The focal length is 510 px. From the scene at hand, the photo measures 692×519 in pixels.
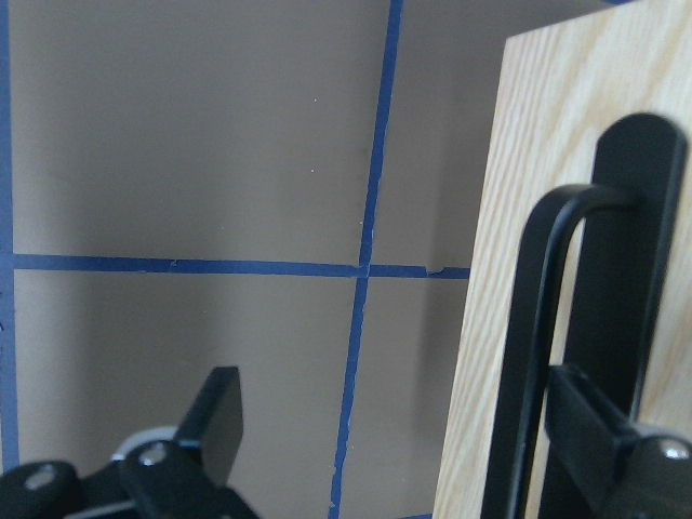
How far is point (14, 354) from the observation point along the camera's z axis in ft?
1.05

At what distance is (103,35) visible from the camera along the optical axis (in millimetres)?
296

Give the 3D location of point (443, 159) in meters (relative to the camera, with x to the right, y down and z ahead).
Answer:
(0.068, -0.075, 0.385)

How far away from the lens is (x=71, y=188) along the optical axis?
309mm

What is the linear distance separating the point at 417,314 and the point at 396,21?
219mm

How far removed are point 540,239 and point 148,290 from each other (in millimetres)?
277

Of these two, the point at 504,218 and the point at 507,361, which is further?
the point at 504,218

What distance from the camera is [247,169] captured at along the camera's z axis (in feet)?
1.12

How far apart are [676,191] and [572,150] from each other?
45 mm

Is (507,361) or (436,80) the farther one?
(436,80)

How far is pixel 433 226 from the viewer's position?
0.40 metres

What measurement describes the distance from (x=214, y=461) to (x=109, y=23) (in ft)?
0.92

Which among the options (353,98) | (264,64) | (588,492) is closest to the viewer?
(588,492)

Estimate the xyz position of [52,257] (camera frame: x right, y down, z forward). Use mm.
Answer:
(-189, 0, 315)

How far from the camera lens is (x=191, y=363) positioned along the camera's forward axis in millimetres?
360

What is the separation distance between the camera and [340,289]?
15.09 inches

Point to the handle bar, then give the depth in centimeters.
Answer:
(540,325), 13.6 centimeters

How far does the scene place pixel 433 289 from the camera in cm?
41.0
